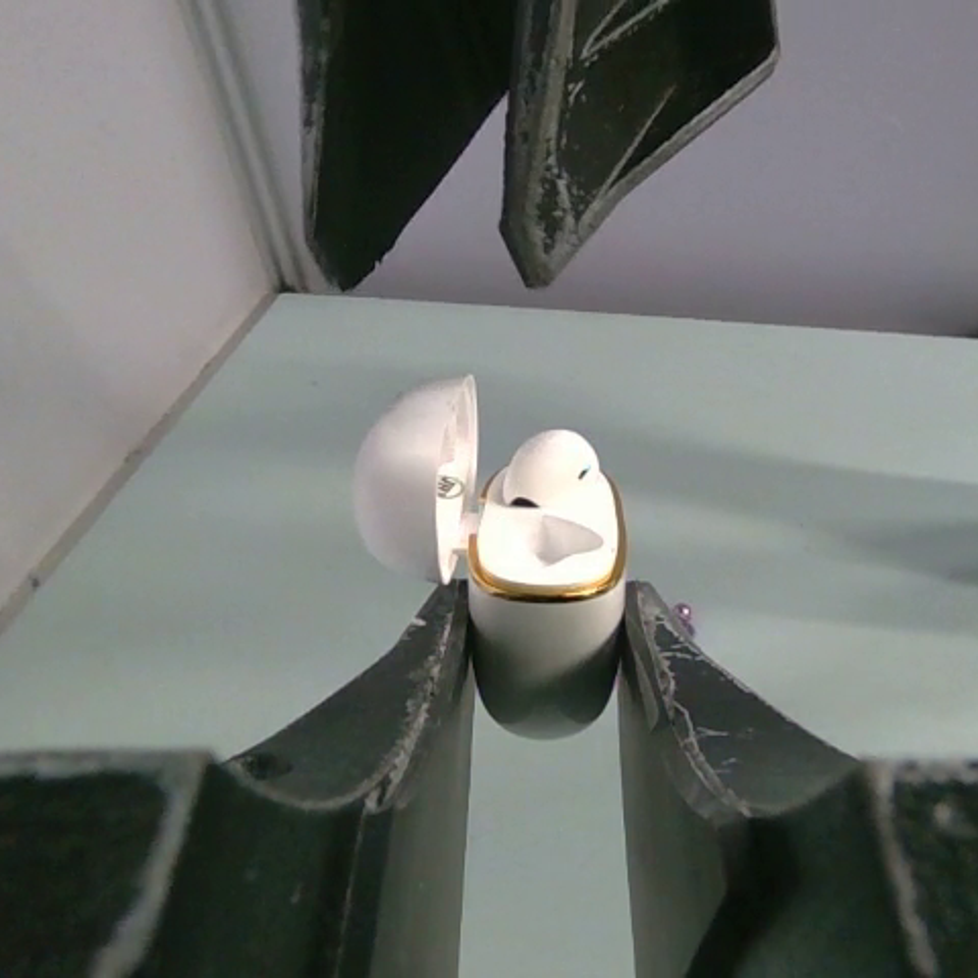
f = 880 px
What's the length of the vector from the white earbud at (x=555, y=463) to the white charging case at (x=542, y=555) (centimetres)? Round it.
About 2 centimetres
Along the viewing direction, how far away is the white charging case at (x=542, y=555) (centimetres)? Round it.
About 12 centimetres
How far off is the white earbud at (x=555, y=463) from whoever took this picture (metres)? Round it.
About 0.14 metres
